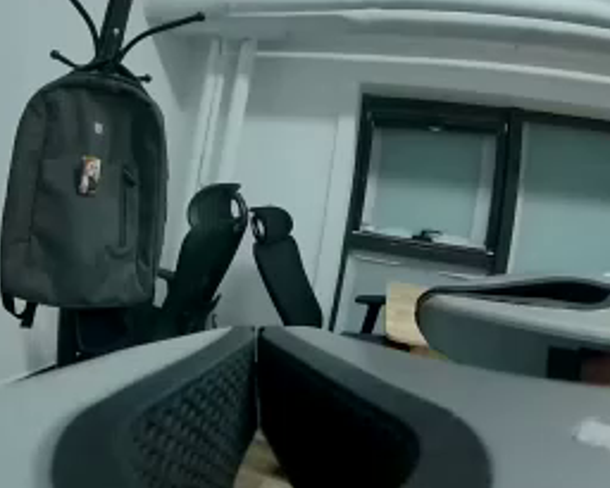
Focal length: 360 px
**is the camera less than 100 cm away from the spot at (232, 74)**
no

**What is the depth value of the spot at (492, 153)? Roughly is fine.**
~208 cm

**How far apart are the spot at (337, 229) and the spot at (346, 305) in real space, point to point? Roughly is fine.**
~56 cm

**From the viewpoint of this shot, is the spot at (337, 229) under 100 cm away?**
no

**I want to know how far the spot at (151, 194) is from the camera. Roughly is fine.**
~66 cm

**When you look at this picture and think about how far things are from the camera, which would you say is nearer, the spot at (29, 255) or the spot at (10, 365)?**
the spot at (29, 255)

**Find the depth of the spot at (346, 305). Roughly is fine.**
~230 cm

